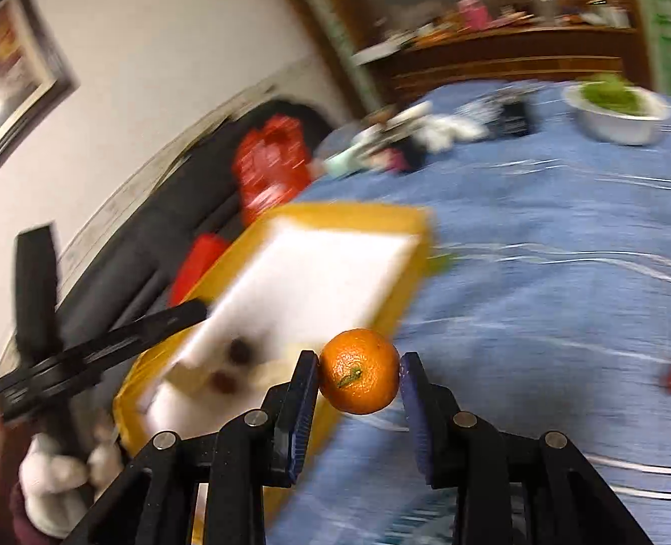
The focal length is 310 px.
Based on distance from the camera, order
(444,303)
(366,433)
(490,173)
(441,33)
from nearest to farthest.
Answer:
(366,433) → (444,303) → (490,173) → (441,33)

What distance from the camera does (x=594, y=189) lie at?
21.5 cm

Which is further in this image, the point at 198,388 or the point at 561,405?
the point at 198,388

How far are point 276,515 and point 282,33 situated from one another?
6.499 ft

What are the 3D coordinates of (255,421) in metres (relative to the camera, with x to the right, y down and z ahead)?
(-0.023, 0.041, 0.076)

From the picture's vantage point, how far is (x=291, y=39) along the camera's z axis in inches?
55.96

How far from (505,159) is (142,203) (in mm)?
1328

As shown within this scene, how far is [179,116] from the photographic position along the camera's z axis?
1173mm

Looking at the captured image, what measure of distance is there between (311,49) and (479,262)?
1880 mm

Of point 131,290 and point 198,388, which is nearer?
point 198,388

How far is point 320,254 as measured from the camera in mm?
343

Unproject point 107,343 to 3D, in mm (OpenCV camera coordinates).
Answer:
(-127, 38, 133)

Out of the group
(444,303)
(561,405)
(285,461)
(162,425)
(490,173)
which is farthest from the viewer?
(490,173)

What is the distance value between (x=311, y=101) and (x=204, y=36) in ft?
2.435

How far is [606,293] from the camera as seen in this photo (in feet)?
0.507

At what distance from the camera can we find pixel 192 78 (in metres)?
1.157

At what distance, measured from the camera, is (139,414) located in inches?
10.63

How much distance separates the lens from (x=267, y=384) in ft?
0.753

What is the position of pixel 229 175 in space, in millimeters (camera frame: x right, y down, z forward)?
(-447, -407, 1198)

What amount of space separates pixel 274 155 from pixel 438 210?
0.715 meters

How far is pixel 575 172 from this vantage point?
0.242 metres

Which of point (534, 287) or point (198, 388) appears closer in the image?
point (534, 287)

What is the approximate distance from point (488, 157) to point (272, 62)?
1.567m
